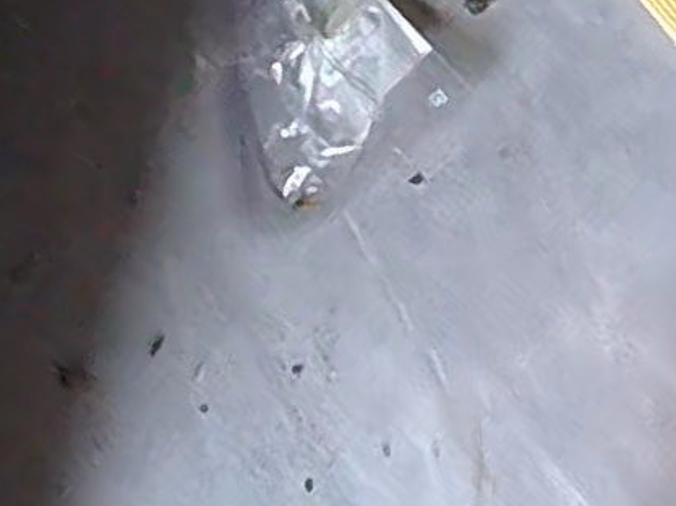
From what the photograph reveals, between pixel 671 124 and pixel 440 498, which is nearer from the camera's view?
pixel 440 498

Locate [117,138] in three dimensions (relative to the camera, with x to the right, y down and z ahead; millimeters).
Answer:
(-110, -57, 506)

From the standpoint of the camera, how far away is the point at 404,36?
505 mm

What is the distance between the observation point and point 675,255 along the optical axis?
1.616 feet

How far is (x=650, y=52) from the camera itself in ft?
1.714

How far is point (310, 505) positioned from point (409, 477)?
4.6 centimetres

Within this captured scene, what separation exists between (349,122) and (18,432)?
21.2 cm

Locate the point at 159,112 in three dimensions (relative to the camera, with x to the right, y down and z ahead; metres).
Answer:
(-0.089, -0.071, 0.508)

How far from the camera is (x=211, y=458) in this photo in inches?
18.78

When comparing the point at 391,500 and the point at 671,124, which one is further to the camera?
the point at 671,124

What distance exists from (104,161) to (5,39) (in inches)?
2.95

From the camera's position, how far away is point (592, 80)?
1.698 ft

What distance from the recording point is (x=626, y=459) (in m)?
0.467

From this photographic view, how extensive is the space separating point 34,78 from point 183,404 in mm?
175

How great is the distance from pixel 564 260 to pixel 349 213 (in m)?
0.108

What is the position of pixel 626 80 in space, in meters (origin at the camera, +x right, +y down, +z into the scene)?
(0.151, -0.090, 0.520)

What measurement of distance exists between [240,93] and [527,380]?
198 mm

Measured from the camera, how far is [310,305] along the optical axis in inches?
19.31

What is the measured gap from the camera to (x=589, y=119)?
20.20 inches

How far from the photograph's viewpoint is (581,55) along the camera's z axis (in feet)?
1.705
